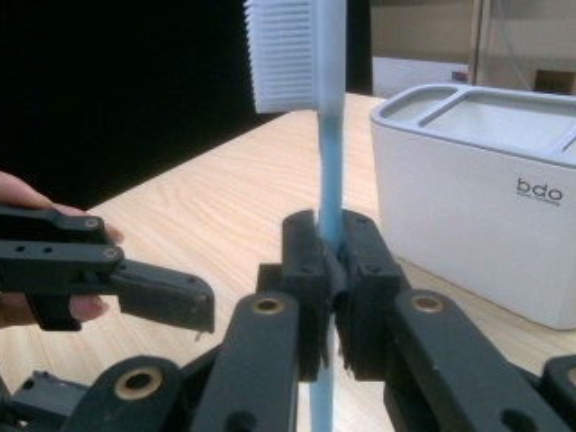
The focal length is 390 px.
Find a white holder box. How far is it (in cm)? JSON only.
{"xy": [519, 173], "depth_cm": 18.8}
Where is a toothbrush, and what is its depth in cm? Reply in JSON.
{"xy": [296, 27], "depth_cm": 8.0}
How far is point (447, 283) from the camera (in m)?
0.271
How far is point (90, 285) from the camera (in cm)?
15.7
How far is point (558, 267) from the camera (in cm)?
19.9
